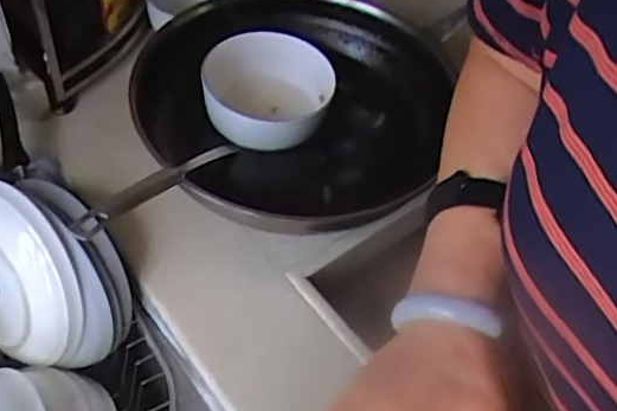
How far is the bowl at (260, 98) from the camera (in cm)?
70.0
